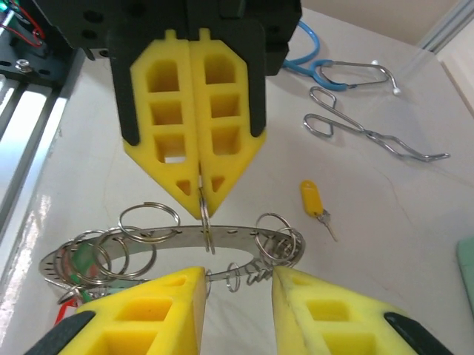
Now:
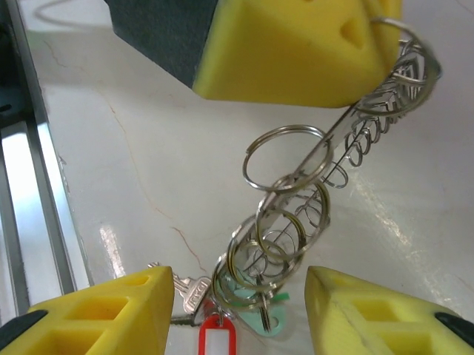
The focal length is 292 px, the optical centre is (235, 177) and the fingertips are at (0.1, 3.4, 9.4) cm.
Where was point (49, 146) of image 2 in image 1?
[58, 116]
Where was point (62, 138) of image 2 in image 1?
[70, 117]
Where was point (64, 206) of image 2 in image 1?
[38, 166]
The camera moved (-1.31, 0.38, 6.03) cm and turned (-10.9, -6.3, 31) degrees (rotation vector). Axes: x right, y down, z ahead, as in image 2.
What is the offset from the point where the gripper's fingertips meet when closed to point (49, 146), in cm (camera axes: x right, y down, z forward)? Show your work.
Same point in image 1: (58, 116)
Lens distortion: small
With the camera's turn undone = (58, 116) rotated by (10.9, 6.3, -31) degrees = (74, 154)
Parallax in x = 74 - 49 = 25 px
Pixels from centre = 74 - 235 = -161 px
Depth = (focal length * move right - pixels from centre * move ahead) / parallax = (292 * (-1.31) - (-161) * 6.03) / 25 = (-382.52 - (-970.83)) / 25 = 588.31 / 25 = 23.5 cm
Right of the camera ~ -15.1 cm
Down from the camera ~ -2.6 cm
Offset = (right, down, depth) - fingertips = (-15.1, -2.6, 23.5) - (0.1, 3.4, 9.4) = (-15.2, -6.0, 14.1) cm
Is that point where the fingertips would close? no
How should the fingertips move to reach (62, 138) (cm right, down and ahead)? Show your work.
Same point in image 1: (70, 117)
Lens distortion: small
With the camera's turn undone = (70, 117) rotated by (10.9, 6.3, -31) degrees = (84, 149)
Parallax in x = 84 - 62 = 22 px
Pixels from centre = 84 - 235 = -151 px
Depth = (focal length * move right - pixels from centre * move ahead) / parallax = (292 * (-1.31) - (-151) * 6.03) / 22 = (-382.52 - (-910.53)) / 22 = 528.01 / 22 = 24.0 cm
Right of the camera ~ -14.4 cm
Down from the camera ~ -3.2 cm
Offset = (right, down, depth) - fingertips = (-14.4, -3.2, 24.0) - (0.1, 3.4, 9.4) = (-14.5, -6.6, 14.6) cm
Is that point where the fingertips would close? no
